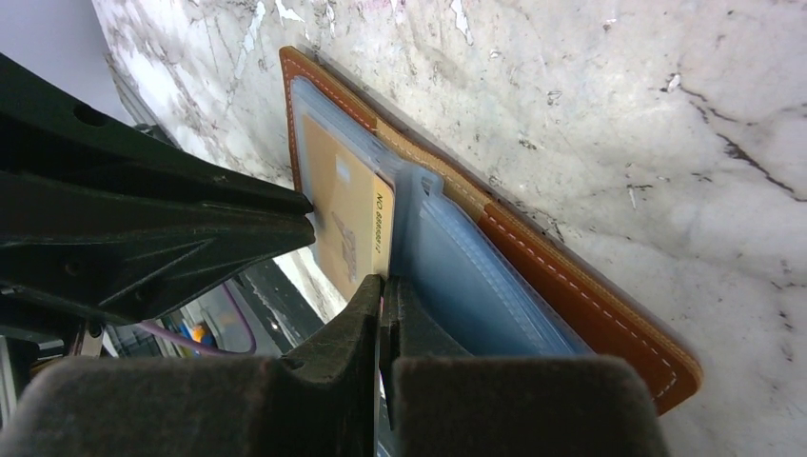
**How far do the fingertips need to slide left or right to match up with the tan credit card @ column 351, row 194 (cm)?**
Around 1.2 cm to the left.

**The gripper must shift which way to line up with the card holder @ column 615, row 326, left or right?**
The answer is right.

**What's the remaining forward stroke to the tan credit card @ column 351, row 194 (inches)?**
0.8 in or so.

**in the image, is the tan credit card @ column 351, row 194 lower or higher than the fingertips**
In the image, the tan credit card @ column 351, row 194 appears higher than the fingertips.

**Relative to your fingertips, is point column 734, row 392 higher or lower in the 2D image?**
In the 2D image, point column 734, row 392 appears lower than the fingertips.

